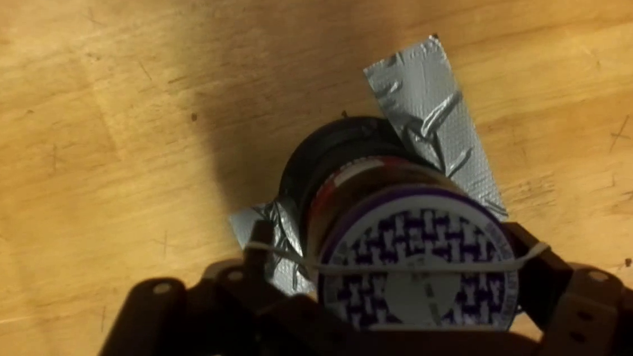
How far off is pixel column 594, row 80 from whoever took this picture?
The depth of pixel column 594, row 80 is 252 millimeters.
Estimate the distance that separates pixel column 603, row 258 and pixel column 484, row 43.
The direct distance between pixel column 603, row 258 and pixel column 484, row 43 works out to 159 millimeters.
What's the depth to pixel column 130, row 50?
The camera's distance to pixel column 130, row 50 comes out to 241 millimeters.
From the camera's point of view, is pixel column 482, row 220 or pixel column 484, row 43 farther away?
In this photo, of pixel column 484, row 43 and pixel column 482, row 220, the more distant one is pixel column 484, row 43.
